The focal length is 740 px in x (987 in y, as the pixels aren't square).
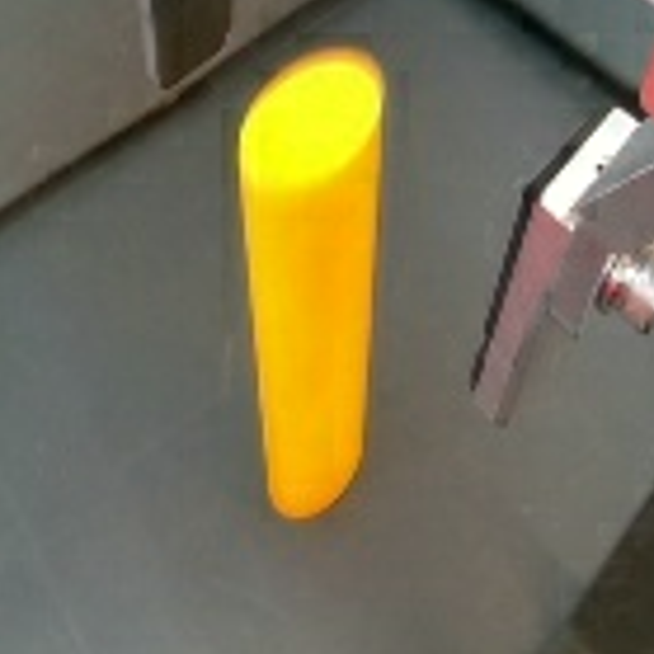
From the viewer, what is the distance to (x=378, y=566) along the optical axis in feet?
0.687

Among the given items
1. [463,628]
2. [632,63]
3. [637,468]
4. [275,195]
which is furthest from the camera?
[632,63]

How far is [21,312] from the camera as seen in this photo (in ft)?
0.827

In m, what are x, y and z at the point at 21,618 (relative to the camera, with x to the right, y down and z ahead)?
(-0.086, 0.061, 0.200)

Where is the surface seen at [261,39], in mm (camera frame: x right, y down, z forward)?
(-29, -95, 324)

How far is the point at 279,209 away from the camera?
0.459ft

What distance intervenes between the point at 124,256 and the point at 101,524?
3.21 inches

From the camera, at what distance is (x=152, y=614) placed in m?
0.202

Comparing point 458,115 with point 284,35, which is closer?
point 458,115

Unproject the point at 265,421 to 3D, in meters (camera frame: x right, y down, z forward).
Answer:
(-0.016, 0.019, 0.194)

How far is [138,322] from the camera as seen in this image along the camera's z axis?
25.1 cm

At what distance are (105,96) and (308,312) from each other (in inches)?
6.47

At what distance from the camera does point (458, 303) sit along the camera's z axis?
256 millimetres

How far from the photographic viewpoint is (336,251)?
150 millimetres

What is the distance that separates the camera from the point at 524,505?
8.63 inches

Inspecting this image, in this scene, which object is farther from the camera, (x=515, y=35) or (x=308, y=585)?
(x=515, y=35)

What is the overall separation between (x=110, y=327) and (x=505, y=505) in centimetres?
13.6

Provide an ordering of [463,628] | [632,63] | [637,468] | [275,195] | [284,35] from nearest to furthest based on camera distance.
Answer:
[275,195]
[463,628]
[637,468]
[632,63]
[284,35]

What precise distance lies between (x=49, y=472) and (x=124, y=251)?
0.071m

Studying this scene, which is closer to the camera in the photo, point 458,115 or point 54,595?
point 54,595

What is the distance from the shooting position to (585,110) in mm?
303

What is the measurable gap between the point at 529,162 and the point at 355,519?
135 mm

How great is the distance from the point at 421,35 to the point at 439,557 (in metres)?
0.186
